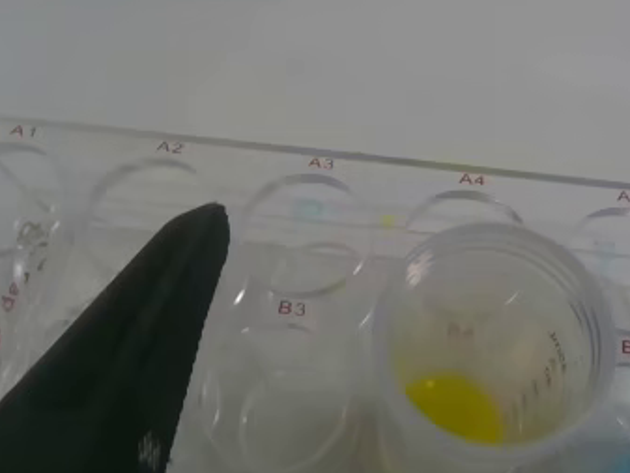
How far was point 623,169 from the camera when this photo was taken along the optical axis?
0.709ft

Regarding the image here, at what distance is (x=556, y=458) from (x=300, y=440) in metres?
0.077

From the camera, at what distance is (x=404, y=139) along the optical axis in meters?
0.232

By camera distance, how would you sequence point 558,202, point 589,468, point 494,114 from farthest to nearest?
point 494,114, point 558,202, point 589,468

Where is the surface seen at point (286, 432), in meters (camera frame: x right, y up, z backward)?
(-0.008, -0.060, -0.185)

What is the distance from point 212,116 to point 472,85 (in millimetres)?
103

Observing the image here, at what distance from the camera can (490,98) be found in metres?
0.236

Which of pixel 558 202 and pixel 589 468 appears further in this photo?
pixel 558 202

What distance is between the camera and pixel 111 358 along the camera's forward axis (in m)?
0.081

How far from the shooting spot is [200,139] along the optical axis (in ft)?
0.777

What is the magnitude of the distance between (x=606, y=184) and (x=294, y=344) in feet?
0.411

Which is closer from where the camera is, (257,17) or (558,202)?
(558,202)

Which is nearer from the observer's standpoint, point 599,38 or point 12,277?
point 12,277

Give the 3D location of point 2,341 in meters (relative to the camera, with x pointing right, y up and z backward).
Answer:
(-0.100, -0.034, -0.211)

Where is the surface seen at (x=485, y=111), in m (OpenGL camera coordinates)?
(0.067, 0.049, -0.234)

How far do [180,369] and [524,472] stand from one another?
0.409 ft

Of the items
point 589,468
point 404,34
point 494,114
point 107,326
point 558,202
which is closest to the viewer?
point 107,326

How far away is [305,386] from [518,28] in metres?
0.172

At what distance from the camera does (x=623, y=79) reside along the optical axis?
234mm

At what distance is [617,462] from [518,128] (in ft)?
0.414

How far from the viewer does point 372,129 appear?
9.28 inches

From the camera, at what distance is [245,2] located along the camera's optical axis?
27.0 cm

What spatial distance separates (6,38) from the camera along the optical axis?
273 millimetres
